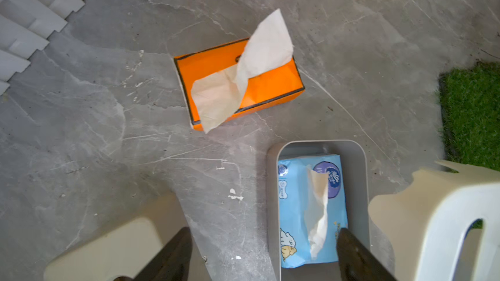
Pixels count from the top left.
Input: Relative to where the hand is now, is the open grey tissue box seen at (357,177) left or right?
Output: right
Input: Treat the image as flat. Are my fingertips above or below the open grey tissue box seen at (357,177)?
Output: below
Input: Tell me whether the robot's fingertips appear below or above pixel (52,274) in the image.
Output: above
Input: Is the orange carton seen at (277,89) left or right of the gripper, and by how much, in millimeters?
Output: right: 21 mm
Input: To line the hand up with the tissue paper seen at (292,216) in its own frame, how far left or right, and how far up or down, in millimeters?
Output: right: 41 mm; down: 123 mm
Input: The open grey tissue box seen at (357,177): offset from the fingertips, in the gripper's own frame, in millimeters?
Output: right: 132 mm; down: 89 mm; forward: 148 mm
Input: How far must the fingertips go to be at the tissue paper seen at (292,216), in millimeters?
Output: 175 mm
